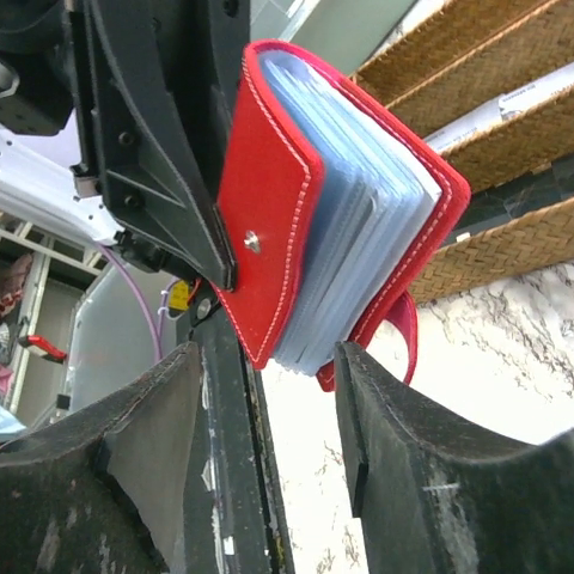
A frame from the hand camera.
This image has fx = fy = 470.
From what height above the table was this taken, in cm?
31.2
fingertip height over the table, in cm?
22.2
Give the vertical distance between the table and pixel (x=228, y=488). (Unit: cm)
0.0
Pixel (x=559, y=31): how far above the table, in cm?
3.7
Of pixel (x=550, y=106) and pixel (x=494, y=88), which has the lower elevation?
pixel (x=494, y=88)
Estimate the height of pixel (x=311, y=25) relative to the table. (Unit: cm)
9.7
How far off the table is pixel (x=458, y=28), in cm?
3.3
